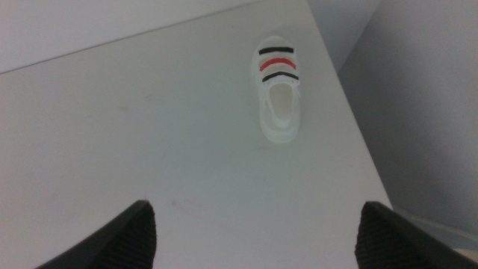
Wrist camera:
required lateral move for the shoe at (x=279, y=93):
right
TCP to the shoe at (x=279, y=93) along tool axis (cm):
29.7
